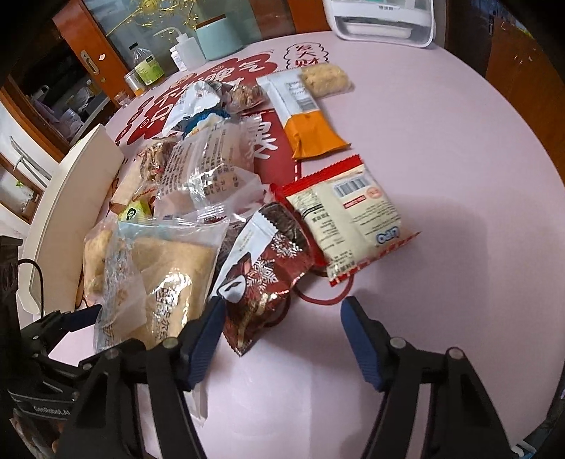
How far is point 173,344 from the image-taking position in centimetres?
6.8

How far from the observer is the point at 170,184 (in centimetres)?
15.2

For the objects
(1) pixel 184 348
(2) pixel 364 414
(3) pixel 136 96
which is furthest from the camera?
(3) pixel 136 96

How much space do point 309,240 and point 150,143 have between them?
286 mm

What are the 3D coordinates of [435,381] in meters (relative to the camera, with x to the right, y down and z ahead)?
(0.058, 0.053, 0.054)

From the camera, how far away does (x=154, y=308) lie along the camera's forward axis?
0.405 feet

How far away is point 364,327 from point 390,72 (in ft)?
1.17

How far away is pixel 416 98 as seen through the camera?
19.0cm

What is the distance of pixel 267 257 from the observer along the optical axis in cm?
12.3

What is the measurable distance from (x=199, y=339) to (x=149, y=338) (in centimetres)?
8.1

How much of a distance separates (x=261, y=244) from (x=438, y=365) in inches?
4.39

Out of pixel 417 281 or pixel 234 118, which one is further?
pixel 234 118

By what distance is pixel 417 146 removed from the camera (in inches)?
6.38

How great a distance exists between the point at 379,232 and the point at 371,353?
3.06 inches

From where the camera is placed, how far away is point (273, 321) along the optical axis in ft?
0.44

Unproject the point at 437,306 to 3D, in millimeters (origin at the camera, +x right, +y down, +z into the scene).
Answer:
(102, 42, 112)

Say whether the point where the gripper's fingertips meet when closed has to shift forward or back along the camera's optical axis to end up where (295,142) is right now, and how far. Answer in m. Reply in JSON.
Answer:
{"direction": "forward", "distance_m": 0.046}

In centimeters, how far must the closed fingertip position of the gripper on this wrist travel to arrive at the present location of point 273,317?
1.6

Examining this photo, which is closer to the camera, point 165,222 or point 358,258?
point 358,258

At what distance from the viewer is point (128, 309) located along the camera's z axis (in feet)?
0.42

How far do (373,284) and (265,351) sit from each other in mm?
83

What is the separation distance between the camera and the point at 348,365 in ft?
0.37

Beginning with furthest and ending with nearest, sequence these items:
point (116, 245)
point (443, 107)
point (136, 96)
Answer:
1. point (136, 96)
2. point (443, 107)
3. point (116, 245)

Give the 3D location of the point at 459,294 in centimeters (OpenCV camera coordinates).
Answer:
(12.2, 3.6, 11.0)

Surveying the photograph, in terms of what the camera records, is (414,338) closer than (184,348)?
No

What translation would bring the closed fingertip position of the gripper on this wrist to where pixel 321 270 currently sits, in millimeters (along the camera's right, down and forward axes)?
(24, -18, 12)

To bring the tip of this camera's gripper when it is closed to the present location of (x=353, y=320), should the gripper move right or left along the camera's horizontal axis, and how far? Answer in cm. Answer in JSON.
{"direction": "right", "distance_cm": 3.2}
